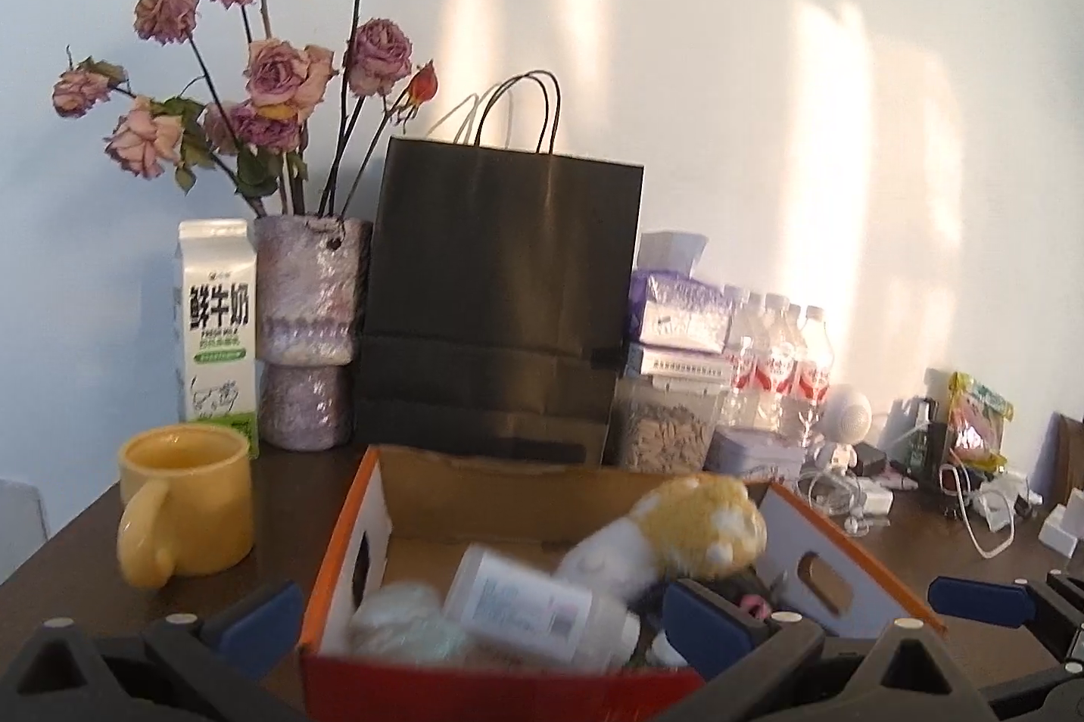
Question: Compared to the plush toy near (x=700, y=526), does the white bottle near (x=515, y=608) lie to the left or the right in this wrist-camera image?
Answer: Left

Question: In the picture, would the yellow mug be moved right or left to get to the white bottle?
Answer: Right

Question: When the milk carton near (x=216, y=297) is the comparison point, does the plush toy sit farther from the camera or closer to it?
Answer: Closer

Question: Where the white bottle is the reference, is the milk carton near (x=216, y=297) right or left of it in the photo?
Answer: Left

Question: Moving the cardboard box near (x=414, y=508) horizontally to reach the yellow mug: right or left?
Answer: Left

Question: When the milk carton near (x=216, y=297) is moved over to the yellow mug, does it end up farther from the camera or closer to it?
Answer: Closer

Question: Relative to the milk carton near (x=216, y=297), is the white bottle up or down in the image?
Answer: Down

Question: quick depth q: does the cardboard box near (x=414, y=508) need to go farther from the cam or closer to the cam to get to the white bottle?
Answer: Closer

